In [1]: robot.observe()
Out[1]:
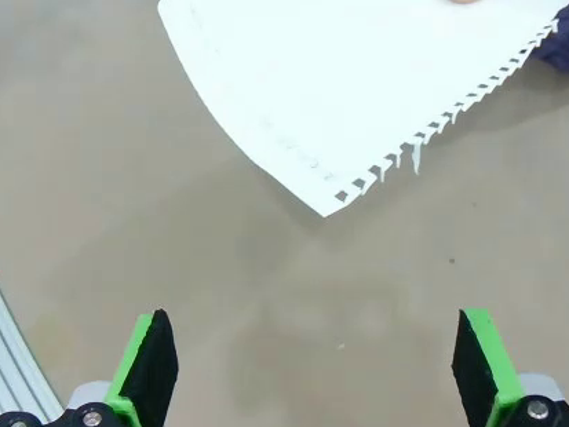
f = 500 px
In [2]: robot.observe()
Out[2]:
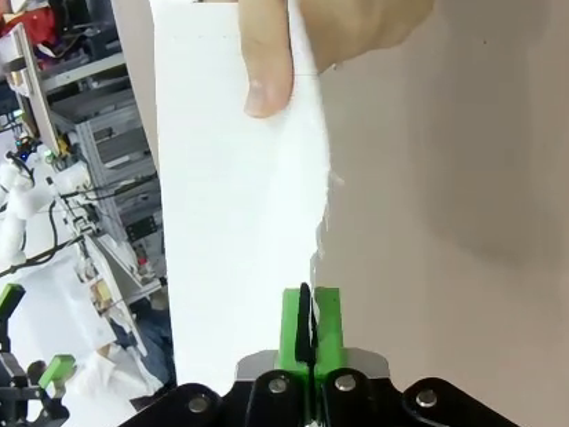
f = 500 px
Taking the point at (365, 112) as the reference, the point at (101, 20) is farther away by 298.8 centimetres.
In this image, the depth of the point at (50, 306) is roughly 279.5 centimetres.
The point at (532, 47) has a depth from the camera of 23.3 centimetres.
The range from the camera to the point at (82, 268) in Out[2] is 263.0 centimetres.
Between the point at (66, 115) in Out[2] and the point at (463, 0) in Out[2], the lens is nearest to the point at (463, 0) in Out[2].
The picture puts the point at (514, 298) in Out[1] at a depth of 38.2 centimetres.
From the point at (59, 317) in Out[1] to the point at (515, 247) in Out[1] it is 40.1 centimetres.
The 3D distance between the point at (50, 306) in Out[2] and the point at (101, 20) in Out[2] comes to 205.4 centimetres.
